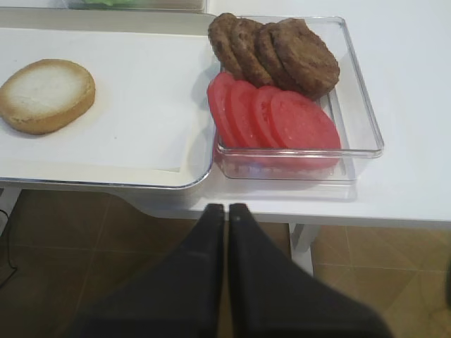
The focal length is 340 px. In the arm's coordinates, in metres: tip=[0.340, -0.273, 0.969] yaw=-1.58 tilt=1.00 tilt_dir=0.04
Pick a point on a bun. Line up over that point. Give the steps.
Bun: at (46, 94)
Spot straight below the gripper: (238, 318)
Offset right in the picture ≈ -0.189 m
Offset up in the picture ≈ 0.204 m
Picture right, in the arm's axes = (cos(yaw), sin(yaw)) = (cos(-1.58), sin(-1.58)) = (-0.009, -1.000)
Picture up, in the arm's axes = (-sin(yaw), cos(yaw)) = (1.000, -0.009)
Move = offset right × picture right + offset up × picture up = -0.189 × (-0.009, -1.000) + 0.204 × (1.000, -0.009) = (0.206, 0.187) m
New position = tip + move = (0.340, -0.273) + (0.206, 0.187) = (0.546, -0.086) m
Length of the move = √(0.206² + 0.187²) = 0.278 m
Already lined up (within 0.02 m)? 0.278 ≥ 0.02, so no
